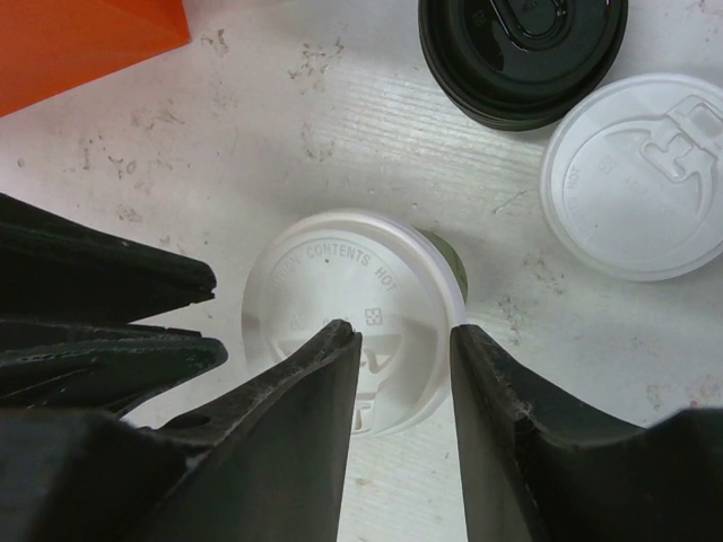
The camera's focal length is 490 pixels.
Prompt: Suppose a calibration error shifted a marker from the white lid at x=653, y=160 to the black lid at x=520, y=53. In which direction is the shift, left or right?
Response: left

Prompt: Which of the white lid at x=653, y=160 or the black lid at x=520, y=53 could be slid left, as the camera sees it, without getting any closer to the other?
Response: the black lid

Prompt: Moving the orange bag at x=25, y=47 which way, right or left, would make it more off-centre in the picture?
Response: left

